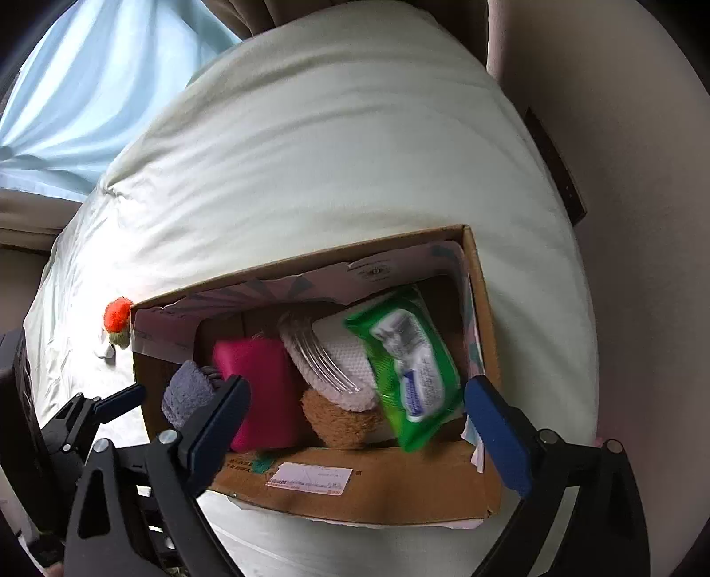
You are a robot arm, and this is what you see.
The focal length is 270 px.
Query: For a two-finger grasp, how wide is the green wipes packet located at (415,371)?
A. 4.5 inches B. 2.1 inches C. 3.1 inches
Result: B. 2.1 inches
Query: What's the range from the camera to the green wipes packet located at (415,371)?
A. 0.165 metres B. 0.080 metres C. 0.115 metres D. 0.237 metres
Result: A. 0.165 metres
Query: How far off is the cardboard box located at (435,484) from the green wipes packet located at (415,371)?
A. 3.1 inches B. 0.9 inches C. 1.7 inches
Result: A. 3.1 inches
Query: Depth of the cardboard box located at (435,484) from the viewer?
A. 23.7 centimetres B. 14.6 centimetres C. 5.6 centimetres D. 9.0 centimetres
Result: B. 14.6 centimetres
